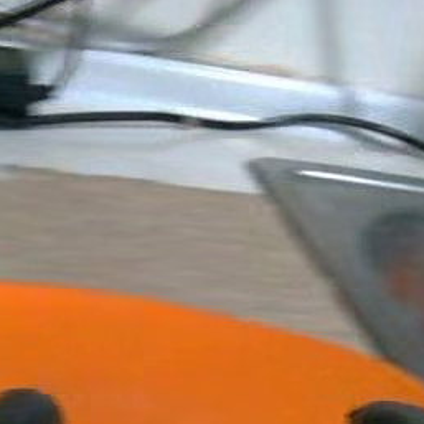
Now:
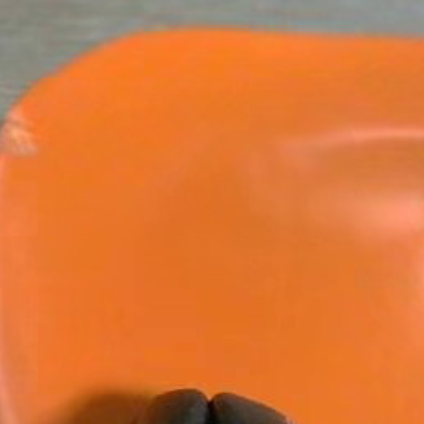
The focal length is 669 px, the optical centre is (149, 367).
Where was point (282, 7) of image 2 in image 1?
out of view
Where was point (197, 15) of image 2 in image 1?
out of view
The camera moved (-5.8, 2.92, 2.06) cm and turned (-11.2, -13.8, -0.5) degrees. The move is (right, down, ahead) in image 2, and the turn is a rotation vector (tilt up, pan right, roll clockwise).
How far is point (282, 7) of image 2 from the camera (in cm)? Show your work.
Same point in image 1: out of view, so can't triangulate
Depth ≈ 25.6 cm
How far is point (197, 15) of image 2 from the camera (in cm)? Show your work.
Same point in image 1: out of view, so can't triangulate
Depth ≈ 24.9 cm
